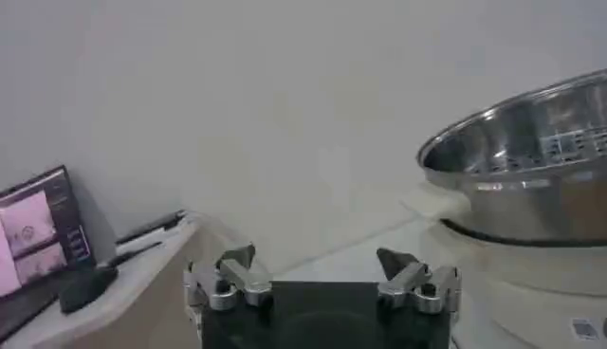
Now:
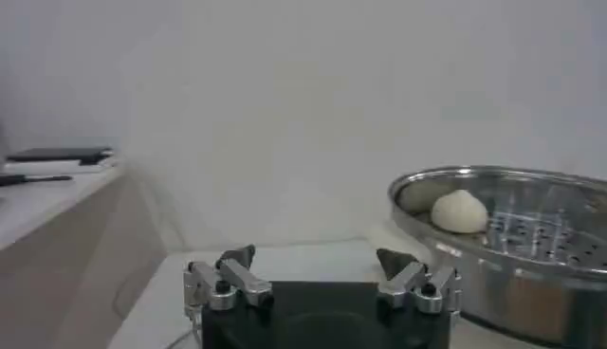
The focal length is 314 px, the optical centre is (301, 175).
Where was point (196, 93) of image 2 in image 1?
[232, 139]
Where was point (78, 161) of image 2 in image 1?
[163, 228]
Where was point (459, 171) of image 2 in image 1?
[483, 115]
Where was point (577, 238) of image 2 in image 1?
out of view
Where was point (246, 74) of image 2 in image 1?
[265, 107]
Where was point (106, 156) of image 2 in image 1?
[182, 216]
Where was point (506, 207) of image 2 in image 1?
[551, 129]
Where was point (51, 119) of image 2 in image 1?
[135, 202]
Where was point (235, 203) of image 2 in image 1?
[298, 220]
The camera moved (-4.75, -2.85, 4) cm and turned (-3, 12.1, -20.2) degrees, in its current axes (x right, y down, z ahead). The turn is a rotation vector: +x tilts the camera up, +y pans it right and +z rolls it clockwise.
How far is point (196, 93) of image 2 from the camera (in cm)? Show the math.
Same point in image 1: (232, 139)
Lens distortion: small
Corrected for the turn = (232, 139) rotated by (3, -12.1, 20.2) degrees = (180, 84)
Parallax in x = 180 - 196 = -16 px
Pixels from centre = 180 - 301 = -121 px
Depth = (focal length × move right - pixels from centre × move ahead) / parallax = (314 × (-4.75) - (-121) × 4) / (-16) = (-1491.5 - (-484)) / (-16) = -1007.5 / (-16) = 63.0 cm
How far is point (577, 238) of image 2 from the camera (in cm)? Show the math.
Same point in image 1: out of view, so can't triangulate
Estimated depth ≈ 40.6 cm
